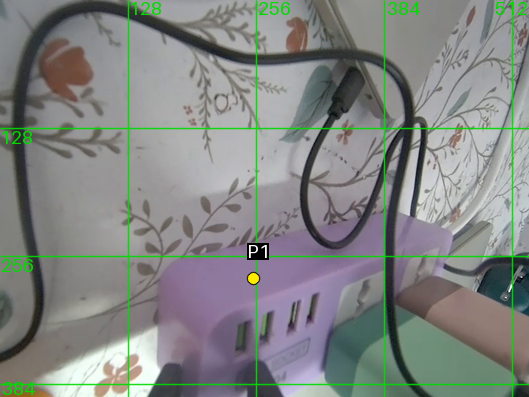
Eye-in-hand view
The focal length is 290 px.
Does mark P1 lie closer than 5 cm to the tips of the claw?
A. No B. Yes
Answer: B
